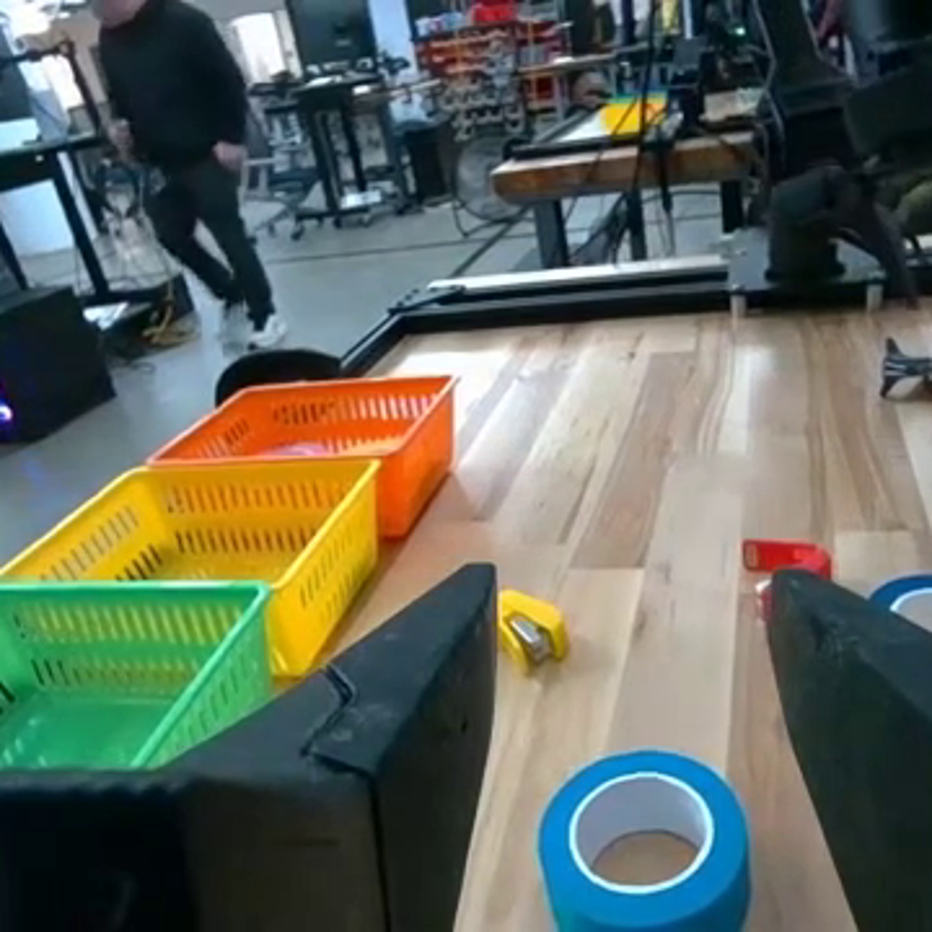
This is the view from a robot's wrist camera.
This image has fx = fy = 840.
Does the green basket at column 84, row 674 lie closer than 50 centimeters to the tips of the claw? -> yep
